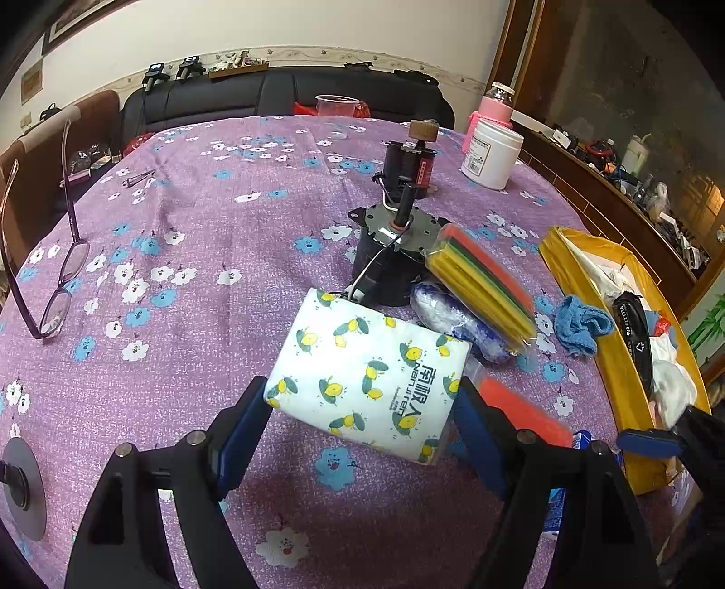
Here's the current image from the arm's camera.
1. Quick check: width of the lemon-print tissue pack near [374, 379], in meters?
roughly 0.050 meters
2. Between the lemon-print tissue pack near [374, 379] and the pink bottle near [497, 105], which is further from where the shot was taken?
the pink bottle
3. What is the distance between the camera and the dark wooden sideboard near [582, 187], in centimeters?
roughly 74.3 centimeters
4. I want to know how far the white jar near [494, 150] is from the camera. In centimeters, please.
roughly 35.3 centimeters
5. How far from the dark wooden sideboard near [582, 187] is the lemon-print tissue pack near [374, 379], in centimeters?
roughly 116.5 centimeters
